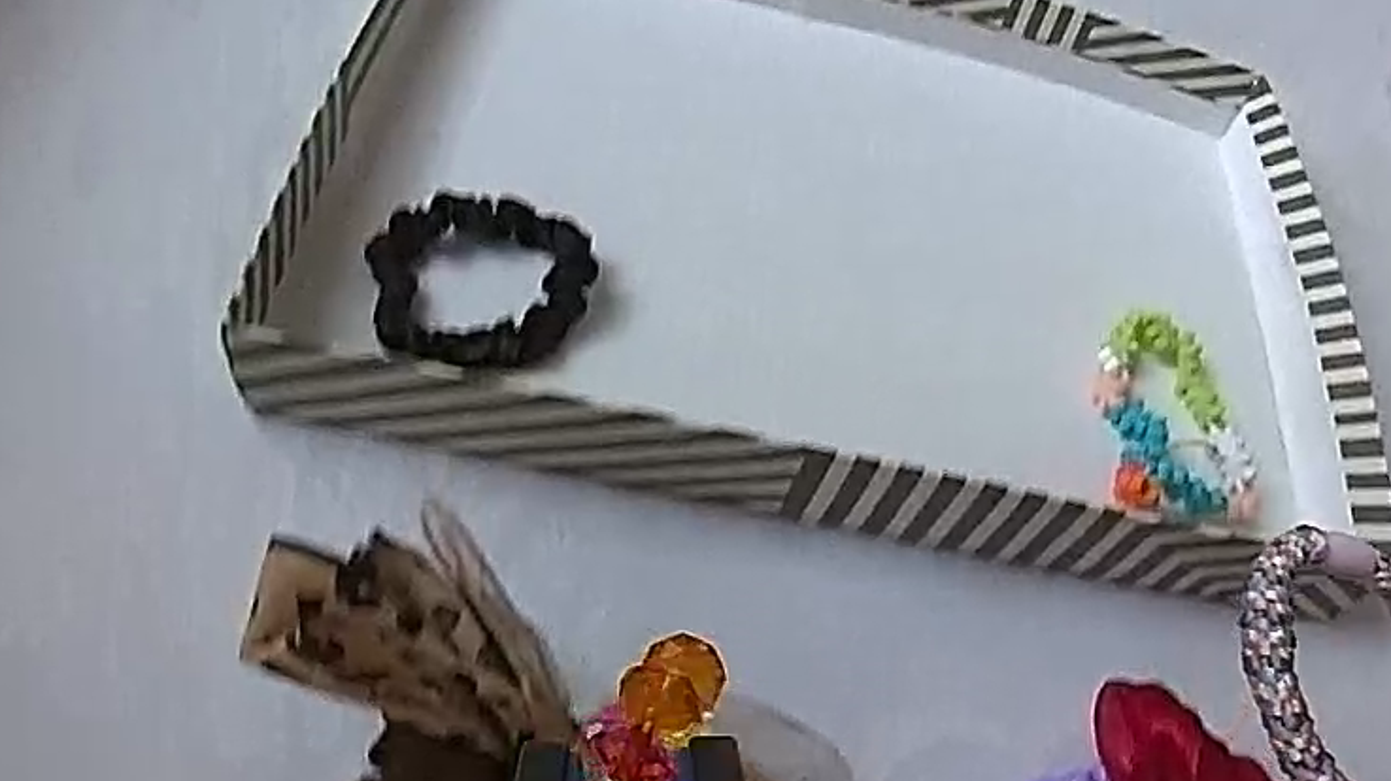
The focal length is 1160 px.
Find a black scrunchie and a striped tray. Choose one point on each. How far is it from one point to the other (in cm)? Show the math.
Black scrunchie: pixel (397, 251), depth ≈ 32.4 cm
Striped tray: pixel (521, 423), depth ≈ 28.3 cm
Gap across the image ≈ 6.5 cm
Depth gap = 32.4 − 28.3 = 4.1 cm
Total distance = √(gap across the image² + depth gap²) = √(6.5² + 4.1²) = 7.7 cm
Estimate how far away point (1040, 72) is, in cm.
42.0
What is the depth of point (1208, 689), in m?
0.294
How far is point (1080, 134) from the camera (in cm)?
40.8
